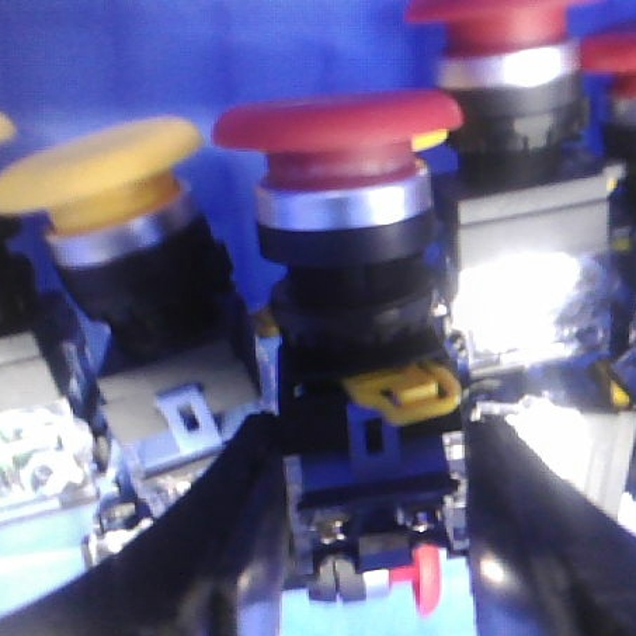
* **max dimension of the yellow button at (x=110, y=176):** 3 centimetres.
